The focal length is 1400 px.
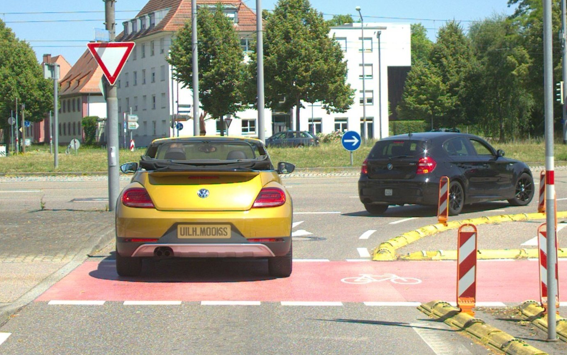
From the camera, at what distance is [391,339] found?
10.4 meters

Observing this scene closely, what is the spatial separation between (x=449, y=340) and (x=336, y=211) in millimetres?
15342

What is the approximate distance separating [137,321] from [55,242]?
669 centimetres

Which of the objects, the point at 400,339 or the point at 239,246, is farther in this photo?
the point at 239,246

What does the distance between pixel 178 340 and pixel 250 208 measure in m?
3.36

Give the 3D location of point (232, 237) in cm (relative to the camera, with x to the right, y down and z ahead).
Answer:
(-49, 57, 1344)

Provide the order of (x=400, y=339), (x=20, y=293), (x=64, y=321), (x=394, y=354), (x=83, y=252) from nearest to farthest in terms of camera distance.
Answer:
1. (x=394, y=354)
2. (x=400, y=339)
3. (x=64, y=321)
4. (x=20, y=293)
5. (x=83, y=252)

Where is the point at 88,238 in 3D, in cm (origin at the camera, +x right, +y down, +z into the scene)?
(-251, 78, 1807)

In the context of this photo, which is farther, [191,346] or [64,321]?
[64,321]

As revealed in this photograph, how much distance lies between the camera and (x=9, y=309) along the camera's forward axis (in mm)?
11653

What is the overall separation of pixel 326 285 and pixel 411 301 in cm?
146

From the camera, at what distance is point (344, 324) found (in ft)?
36.9

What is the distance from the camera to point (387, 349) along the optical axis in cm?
987

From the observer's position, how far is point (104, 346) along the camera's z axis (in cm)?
1001

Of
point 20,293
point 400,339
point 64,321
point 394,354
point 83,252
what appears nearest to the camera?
point 394,354

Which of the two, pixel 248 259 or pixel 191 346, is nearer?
pixel 191 346

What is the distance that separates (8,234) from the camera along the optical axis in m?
19.0

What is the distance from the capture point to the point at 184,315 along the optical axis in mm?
11555

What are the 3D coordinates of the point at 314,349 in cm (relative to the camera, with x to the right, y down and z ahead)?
(22, 120, 996)

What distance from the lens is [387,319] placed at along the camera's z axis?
37.3ft

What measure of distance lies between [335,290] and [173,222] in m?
1.68

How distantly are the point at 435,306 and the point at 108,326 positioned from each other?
9.44ft

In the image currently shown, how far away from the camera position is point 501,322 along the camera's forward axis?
1121 cm
